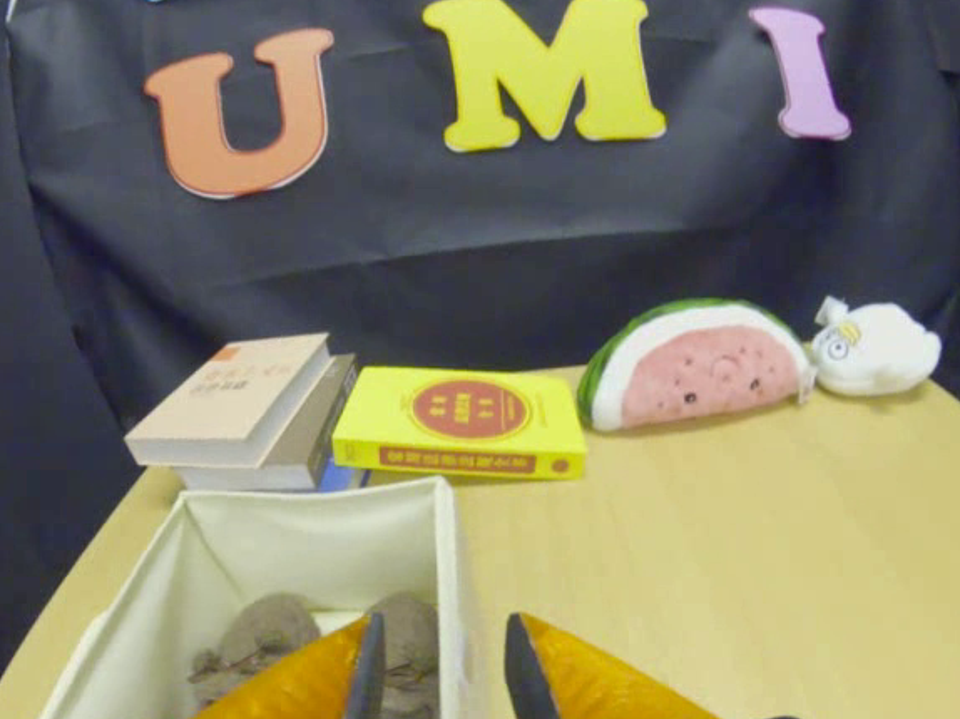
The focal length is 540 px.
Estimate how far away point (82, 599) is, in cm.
39.7
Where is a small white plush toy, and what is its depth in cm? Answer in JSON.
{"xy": [877, 353], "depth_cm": 54.5}
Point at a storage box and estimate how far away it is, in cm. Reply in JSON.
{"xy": [363, 545], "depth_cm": 32.4}
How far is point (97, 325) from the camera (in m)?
0.845
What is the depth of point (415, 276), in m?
0.851
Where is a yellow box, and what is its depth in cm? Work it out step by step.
Position in the image: (437, 420)
Edge pixels: (339, 415), (581, 430)
Apparent size = sqrt((581 - 339)^2 + (430 - 415)^2) = 242 px
Physical size ≈ 26.5 cm
Distance = focal length * physical size / apparent size = 540 * 26.5 / 242 = 59.1 cm
